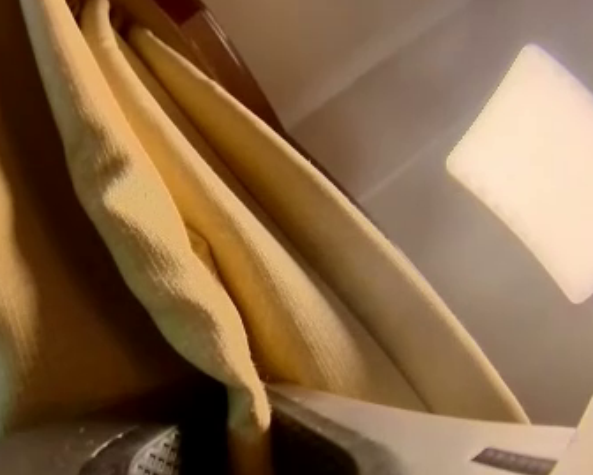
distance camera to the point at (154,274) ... 0.078 m
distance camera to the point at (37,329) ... 0.066 m
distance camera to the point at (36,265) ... 0.075 m
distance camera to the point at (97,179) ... 0.081 m
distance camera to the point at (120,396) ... 0.075 m
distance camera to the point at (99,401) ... 0.071 m
